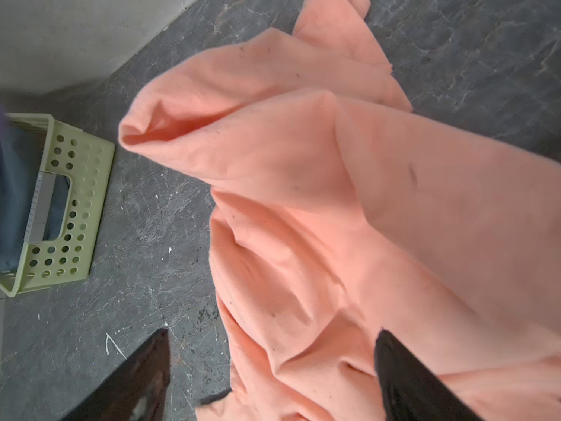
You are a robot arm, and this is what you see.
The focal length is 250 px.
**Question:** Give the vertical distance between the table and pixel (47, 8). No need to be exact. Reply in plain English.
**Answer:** Its height is 91 millimeters.

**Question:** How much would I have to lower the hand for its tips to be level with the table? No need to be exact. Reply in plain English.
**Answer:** The drop is 124 millimeters.

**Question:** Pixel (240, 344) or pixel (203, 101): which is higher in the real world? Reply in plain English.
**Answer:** Pixel (203, 101) is higher.

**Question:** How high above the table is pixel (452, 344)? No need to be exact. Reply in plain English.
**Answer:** It's 18 millimeters up.

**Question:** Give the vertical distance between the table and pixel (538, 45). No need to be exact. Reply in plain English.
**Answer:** It's 0 millimeters up.

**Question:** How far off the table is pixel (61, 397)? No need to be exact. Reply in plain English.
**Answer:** It's 0 millimeters up.

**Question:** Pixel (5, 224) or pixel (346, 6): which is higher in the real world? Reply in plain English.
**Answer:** It's pixel (5, 224).

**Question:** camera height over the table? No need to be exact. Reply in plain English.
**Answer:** It's 213 millimeters up.

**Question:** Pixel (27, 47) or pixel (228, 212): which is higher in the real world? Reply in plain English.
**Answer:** It's pixel (27, 47).

